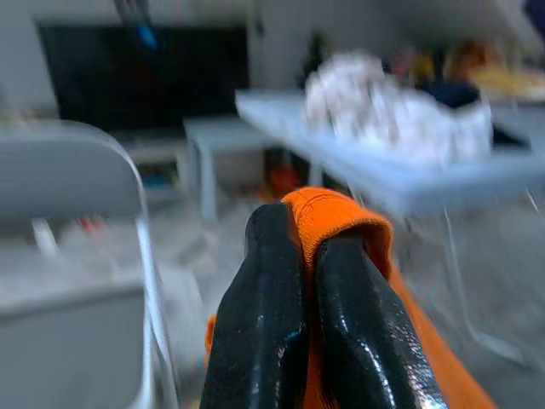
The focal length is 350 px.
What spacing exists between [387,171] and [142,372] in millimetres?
478

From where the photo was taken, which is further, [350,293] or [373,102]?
[373,102]

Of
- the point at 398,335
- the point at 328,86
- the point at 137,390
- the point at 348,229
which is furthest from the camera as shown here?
the point at 328,86

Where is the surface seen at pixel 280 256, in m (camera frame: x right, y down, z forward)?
(0.001, 0.010, 0.068)

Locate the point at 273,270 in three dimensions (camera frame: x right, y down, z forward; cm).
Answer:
(-0.1, 1.2, 6.5)

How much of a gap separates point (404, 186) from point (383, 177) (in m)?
0.035

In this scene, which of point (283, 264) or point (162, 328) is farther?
point (162, 328)

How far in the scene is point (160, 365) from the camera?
0.638 m

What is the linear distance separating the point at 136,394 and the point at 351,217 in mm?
549

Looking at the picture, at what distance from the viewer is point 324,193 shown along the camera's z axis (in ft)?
0.318

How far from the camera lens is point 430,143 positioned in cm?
49.1

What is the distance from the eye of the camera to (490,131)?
55.4 cm

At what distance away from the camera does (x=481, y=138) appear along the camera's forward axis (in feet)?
1.757

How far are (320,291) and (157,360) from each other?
0.667 meters

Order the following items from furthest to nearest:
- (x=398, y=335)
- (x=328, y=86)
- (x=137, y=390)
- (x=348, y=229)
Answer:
(x=328, y=86), (x=137, y=390), (x=348, y=229), (x=398, y=335)

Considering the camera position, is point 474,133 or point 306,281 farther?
point 474,133

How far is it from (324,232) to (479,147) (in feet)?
1.745

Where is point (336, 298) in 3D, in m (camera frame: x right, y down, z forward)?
(0.011, 0.017, 0.064)

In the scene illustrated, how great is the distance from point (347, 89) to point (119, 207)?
18.75 inches

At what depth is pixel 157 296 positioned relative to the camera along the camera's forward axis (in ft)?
2.143

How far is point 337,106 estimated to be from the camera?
25.12 inches

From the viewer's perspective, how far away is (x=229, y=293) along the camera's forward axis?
0.066 metres

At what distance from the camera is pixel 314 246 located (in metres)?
0.076
